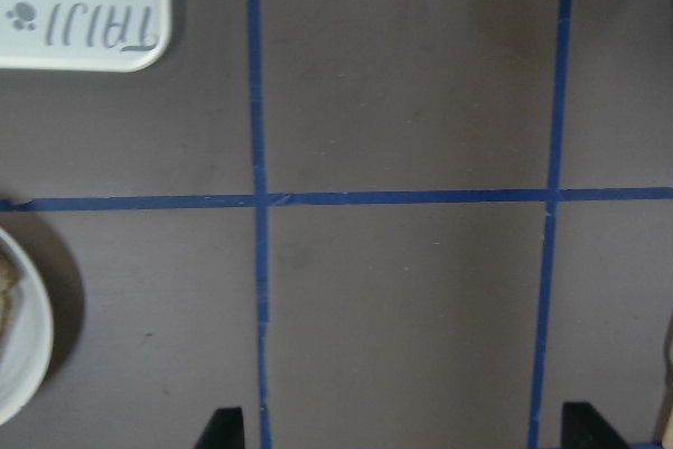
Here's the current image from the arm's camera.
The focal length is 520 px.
In the pointing direction, the distance still to close between the jaws and the plate located at (x=26, y=339) is 9.8 inches.
In this image, the plate located at (x=26, y=339) sits on the gripper's left.
